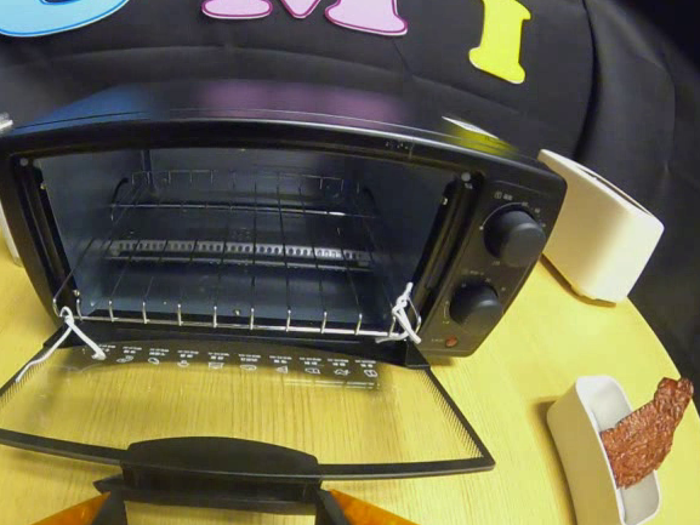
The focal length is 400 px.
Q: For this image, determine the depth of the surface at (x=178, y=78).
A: about 0.564 metres
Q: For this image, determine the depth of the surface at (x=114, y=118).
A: about 0.159 metres
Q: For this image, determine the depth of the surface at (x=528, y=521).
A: about 0.203 metres
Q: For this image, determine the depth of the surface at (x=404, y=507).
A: about 0.197 metres
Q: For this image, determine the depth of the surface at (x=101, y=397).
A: about 0.204 metres
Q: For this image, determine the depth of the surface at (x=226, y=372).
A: about 0.249 metres
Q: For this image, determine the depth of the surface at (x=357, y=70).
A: about 0.646 metres
